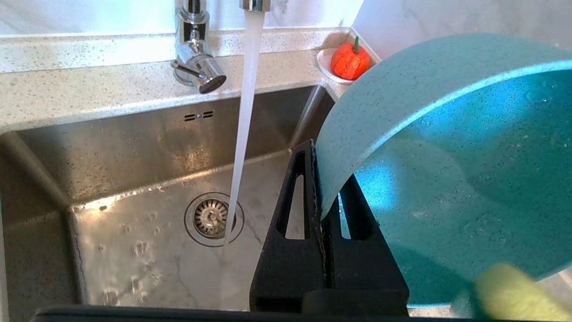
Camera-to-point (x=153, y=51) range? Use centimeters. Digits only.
48.1
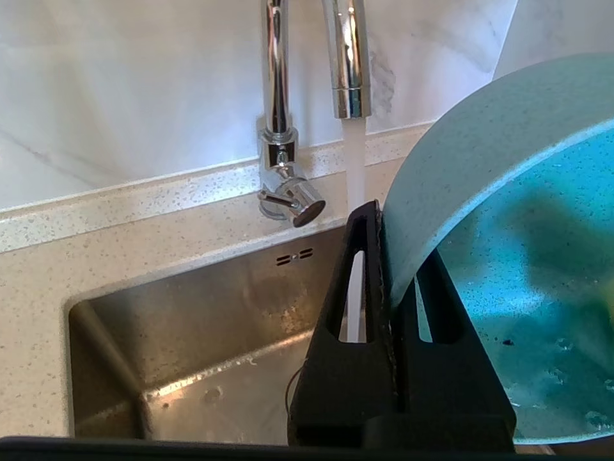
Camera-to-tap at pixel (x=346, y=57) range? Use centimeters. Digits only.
25.0
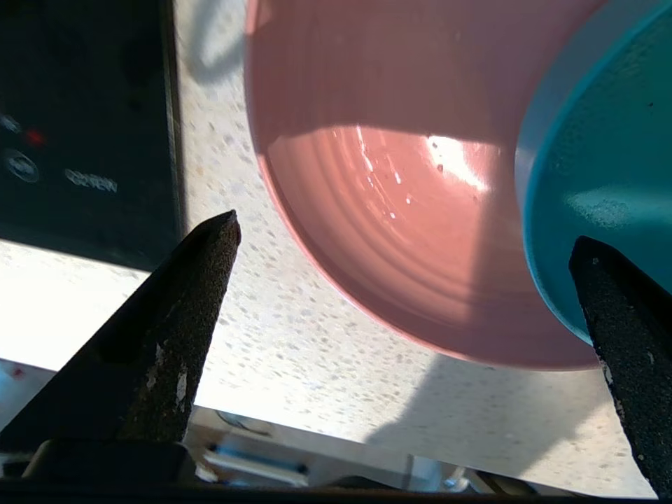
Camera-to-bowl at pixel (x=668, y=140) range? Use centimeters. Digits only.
14.1
